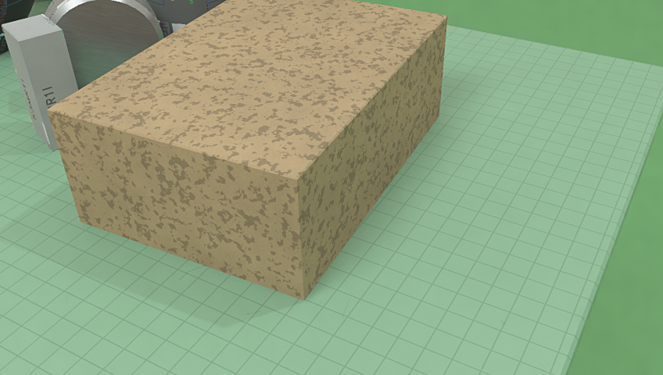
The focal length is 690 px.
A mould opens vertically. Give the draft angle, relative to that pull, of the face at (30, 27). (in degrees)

~90°

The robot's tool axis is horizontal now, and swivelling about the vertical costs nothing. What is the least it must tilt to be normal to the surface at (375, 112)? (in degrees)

~0°

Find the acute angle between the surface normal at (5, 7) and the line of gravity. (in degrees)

~63°

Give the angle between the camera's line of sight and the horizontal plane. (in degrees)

~36°

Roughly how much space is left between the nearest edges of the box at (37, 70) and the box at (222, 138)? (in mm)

~61 millimetres

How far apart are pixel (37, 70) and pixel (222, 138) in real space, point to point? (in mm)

~177 millimetres

